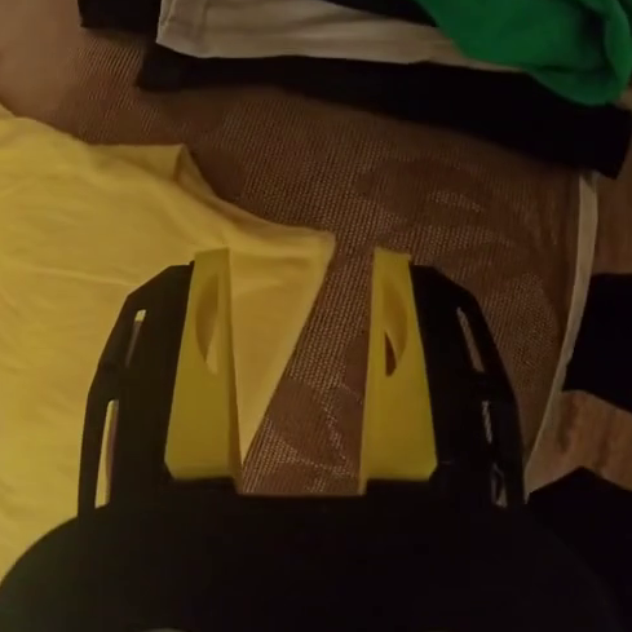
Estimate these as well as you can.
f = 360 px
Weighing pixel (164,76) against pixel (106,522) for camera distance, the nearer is pixel (106,522).
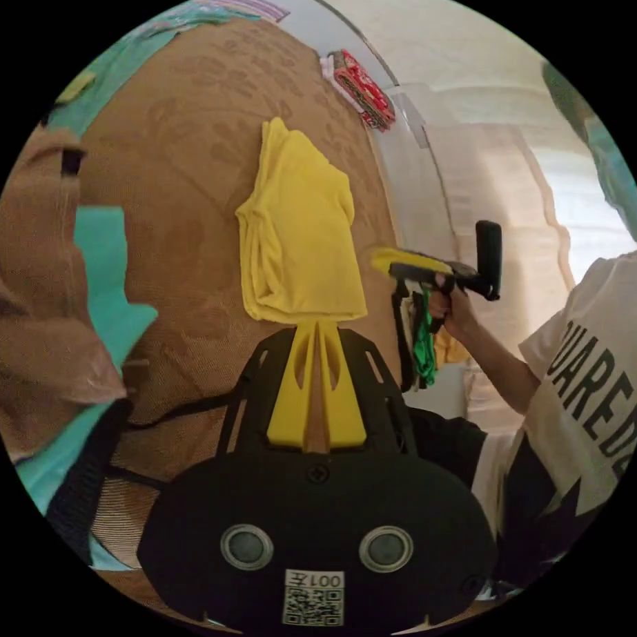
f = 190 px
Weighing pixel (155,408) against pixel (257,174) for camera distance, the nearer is pixel (155,408).
